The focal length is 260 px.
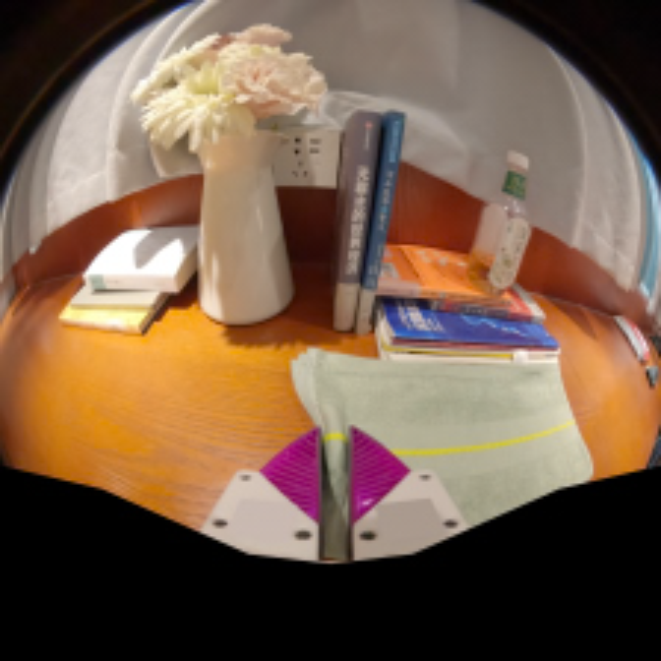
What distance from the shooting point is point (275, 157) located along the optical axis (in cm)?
28.5

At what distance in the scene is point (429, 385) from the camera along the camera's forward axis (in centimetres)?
23.7

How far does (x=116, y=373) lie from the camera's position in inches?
8.71

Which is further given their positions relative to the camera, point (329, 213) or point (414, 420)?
point (329, 213)

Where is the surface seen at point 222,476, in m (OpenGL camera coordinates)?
(-0.084, -0.115, -0.164)

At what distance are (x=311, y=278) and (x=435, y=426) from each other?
10.95 inches

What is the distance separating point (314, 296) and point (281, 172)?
0.183m

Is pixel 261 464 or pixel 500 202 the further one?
pixel 500 202

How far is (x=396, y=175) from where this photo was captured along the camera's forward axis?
0.189 metres

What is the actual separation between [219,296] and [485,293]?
33.5cm

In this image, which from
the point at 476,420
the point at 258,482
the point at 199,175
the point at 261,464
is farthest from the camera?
the point at 199,175

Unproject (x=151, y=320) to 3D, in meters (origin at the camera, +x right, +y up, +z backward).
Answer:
(-0.249, 0.013, -0.296)

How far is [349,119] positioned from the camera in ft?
0.628

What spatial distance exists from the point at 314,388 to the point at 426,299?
191 mm

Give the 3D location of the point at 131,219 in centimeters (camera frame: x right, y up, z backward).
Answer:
(-40.5, 22.3, -36.4)

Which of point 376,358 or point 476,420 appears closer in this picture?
point 476,420

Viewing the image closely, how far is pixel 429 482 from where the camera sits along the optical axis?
88 millimetres

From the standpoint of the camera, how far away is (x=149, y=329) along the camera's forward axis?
283 millimetres

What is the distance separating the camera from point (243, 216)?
23.6 cm

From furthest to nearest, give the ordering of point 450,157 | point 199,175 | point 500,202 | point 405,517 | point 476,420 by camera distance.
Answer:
point 199,175 > point 450,157 > point 500,202 > point 476,420 > point 405,517

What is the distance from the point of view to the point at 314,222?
0.387 meters

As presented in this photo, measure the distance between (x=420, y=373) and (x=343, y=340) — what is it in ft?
0.307

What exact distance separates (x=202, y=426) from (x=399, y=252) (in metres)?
0.346
